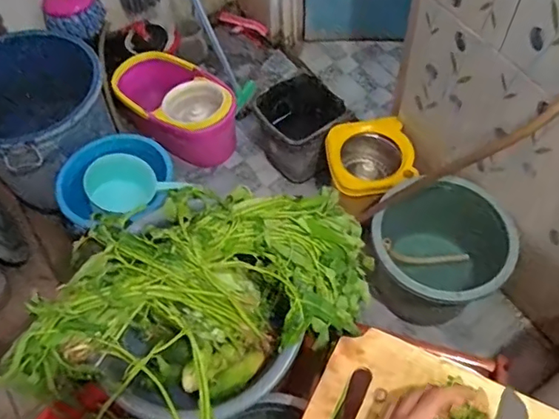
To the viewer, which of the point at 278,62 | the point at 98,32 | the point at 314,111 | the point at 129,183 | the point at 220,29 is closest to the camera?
the point at 129,183

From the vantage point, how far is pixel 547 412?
579 millimetres

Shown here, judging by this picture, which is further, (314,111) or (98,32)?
(98,32)

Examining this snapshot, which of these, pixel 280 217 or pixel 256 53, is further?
pixel 256 53

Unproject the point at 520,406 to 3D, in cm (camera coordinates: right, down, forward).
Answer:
(24.4, 20.0, 52.3)

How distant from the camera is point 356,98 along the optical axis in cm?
193.1

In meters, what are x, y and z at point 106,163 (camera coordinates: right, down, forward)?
(-0.467, -0.123, 1.433)

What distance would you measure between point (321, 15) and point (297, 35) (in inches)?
4.88

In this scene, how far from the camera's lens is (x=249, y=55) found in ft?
6.96

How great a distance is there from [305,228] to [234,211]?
10.3cm

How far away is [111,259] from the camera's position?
0.72 m

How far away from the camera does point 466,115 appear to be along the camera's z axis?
1248mm

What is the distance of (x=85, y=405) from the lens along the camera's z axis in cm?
78.3

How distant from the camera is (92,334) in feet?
2.28

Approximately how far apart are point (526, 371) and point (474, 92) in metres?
0.76

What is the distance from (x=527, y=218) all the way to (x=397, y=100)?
51.5 centimetres

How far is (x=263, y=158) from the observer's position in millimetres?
1811

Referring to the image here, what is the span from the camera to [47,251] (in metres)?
1.56

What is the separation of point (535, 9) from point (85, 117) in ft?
3.85

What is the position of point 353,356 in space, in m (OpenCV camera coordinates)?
(0.089, 0.177, 0.628)

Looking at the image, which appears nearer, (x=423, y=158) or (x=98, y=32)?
(x=423, y=158)

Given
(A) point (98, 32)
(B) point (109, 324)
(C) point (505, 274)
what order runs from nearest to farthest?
(B) point (109, 324), (C) point (505, 274), (A) point (98, 32)

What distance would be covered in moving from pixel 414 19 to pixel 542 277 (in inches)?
28.10
